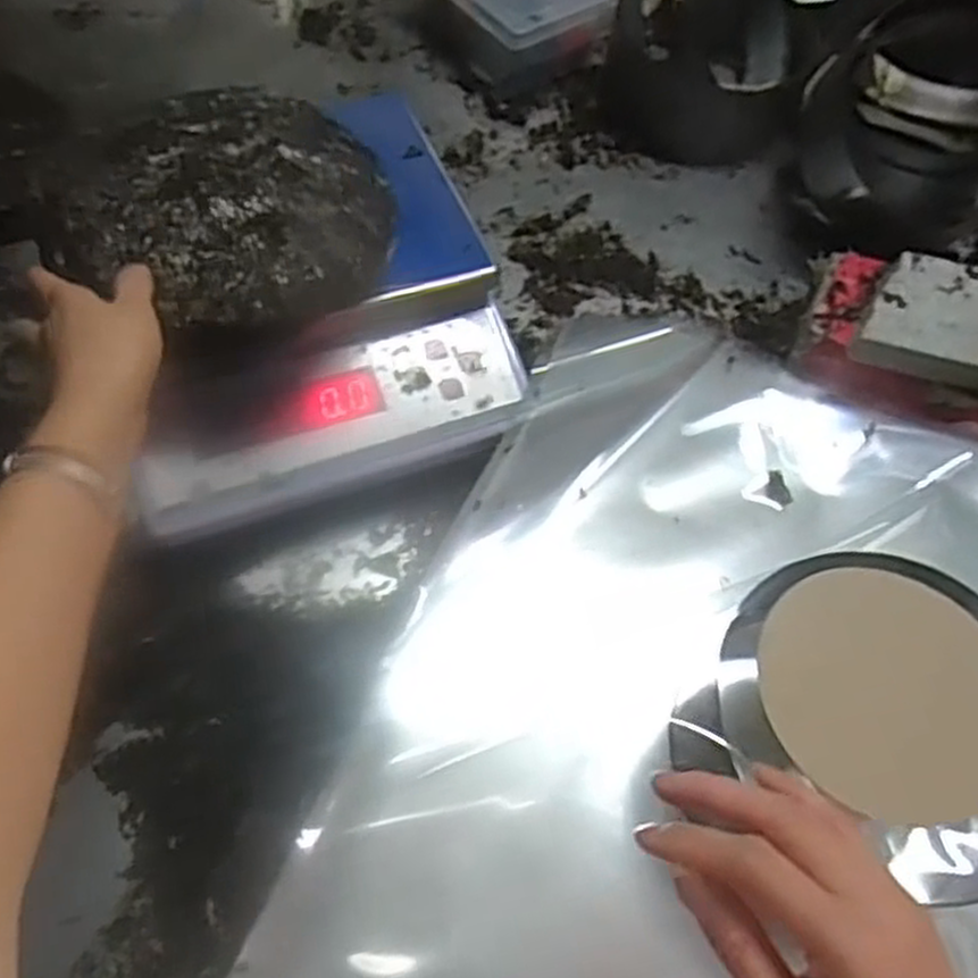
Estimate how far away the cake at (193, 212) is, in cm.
57.7
